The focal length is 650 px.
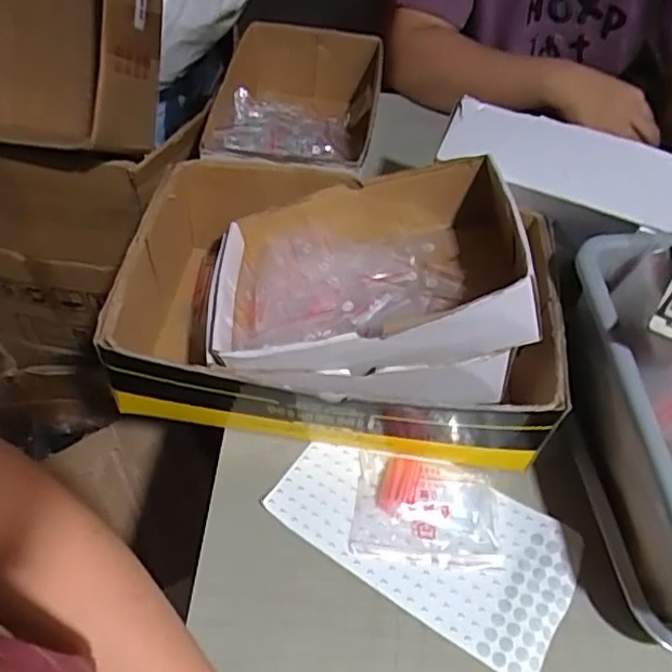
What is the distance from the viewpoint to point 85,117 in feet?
2.438

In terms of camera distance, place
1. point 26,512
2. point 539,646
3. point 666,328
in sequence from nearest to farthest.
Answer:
point 26,512
point 666,328
point 539,646

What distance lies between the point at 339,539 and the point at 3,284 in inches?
25.04

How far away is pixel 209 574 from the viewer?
485 mm

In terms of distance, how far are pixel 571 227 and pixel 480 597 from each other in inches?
12.87

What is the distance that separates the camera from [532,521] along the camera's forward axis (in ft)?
1.701

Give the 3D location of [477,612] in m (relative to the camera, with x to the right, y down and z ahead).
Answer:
(0.103, 0.202, 0.475)

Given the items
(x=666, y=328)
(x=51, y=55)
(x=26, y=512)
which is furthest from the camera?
(x=51, y=55)

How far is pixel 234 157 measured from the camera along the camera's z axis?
631 millimetres

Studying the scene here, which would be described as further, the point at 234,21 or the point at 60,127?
the point at 234,21

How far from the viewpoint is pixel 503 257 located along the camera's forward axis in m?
0.530

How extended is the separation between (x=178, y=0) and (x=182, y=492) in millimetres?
682

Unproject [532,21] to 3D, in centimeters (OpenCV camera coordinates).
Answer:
(28.0, -44.8, 92.5)

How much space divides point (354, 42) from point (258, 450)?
519 millimetres

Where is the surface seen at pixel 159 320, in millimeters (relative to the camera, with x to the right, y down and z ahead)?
(-168, -15, 622)

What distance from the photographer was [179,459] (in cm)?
100.3

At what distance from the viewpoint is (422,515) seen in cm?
50.7

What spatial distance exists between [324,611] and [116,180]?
50.4cm

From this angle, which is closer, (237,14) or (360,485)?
(360,485)

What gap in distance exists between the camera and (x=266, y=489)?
1.724ft

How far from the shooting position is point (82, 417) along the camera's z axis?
1039 millimetres

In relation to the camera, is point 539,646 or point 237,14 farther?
point 237,14

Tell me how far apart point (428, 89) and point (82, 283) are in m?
0.511
